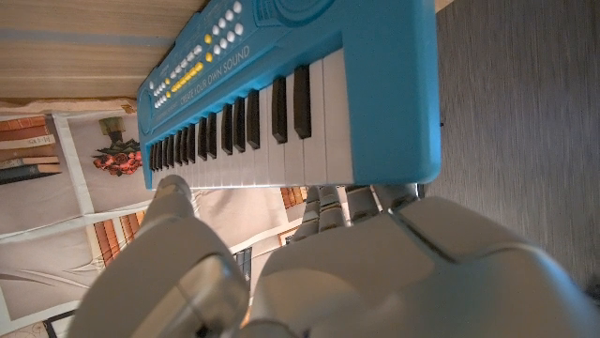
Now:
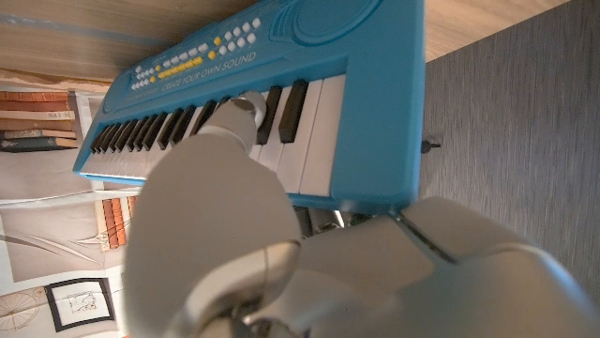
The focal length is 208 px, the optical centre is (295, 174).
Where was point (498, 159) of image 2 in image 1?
[506, 129]
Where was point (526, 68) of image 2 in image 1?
[525, 29]
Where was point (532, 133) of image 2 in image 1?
[539, 97]
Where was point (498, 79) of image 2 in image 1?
[496, 46]
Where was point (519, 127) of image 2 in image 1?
[525, 92]
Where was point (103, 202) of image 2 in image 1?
[95, 225]
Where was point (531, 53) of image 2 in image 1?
[528, 13]
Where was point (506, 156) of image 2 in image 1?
[514, 124]
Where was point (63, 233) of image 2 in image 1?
[55, 263]
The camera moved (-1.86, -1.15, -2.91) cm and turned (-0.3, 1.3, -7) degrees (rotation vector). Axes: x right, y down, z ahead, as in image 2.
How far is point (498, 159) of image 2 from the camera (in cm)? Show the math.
Match in image 1: (506, 129)
Lens distortion: small
Without the rotation = (506, 129) rotated by (0.3, -1.3, 7) degrees = (501, 154)
Disparity in y = 154 - 159 = -5 px, too small to triangulate
Estimated depth ≈ 108.8 cm
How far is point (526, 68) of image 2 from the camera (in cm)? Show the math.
Match in image 1: (525, 29)
Lens distortion: small, but non-square pixels can throw off triangulation
Estimated depth ≈ 99.3 cm
